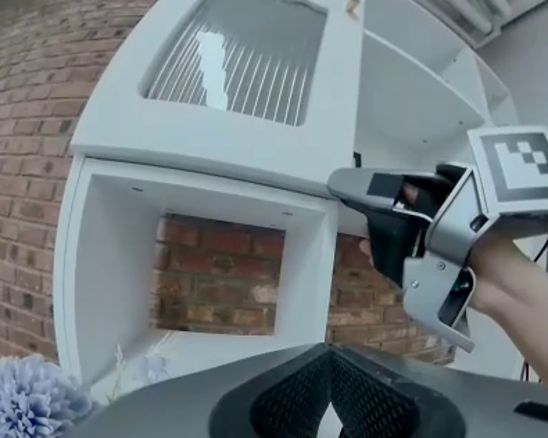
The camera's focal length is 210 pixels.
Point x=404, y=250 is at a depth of 7in.
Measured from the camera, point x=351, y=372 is 3in away.
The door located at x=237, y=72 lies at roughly 9in from the camera.
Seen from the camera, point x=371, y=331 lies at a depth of 20in.
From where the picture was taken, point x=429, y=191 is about 5in away.
